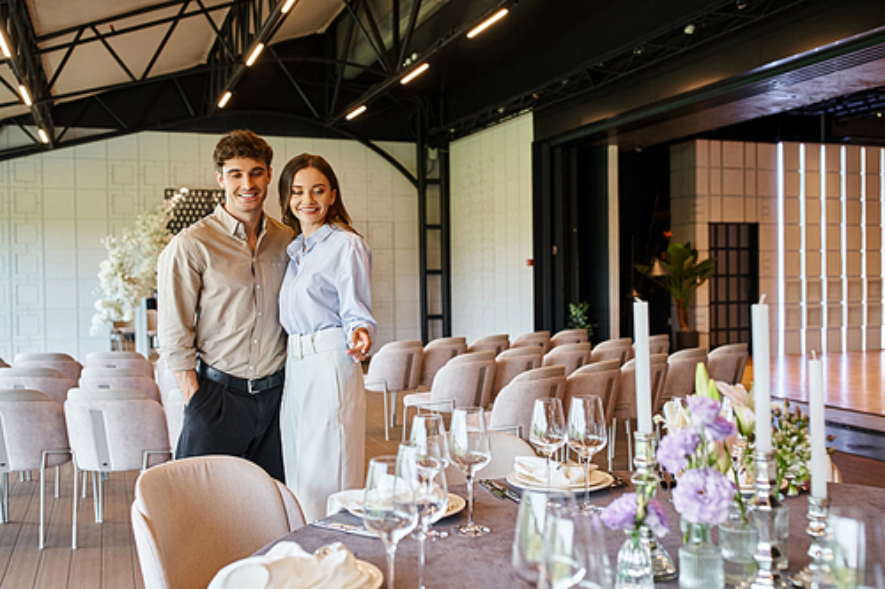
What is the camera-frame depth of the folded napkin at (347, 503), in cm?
189.6
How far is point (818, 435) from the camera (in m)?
1.355
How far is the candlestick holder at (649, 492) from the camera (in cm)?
147.8
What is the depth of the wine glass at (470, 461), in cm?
172.3
